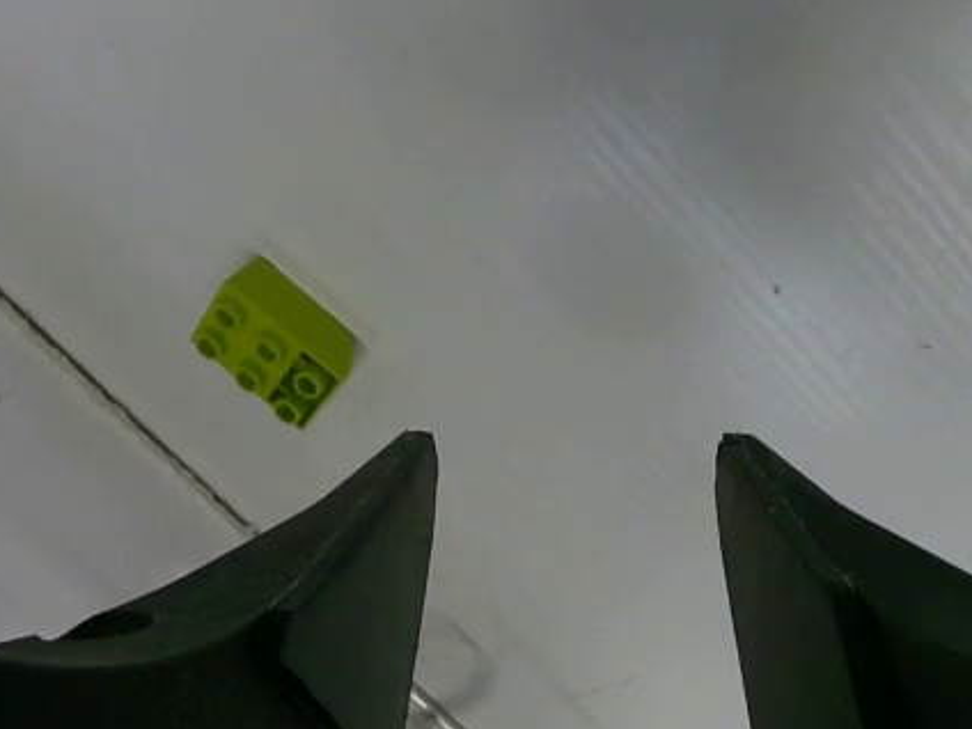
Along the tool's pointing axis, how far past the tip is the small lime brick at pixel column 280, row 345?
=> Estimated 9.6 cm.
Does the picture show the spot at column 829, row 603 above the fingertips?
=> No.
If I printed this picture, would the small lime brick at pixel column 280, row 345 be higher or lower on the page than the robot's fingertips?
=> The small lime brick at pixel column 280, row 345 is higher in the picture.
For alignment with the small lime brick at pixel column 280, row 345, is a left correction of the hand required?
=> Yes
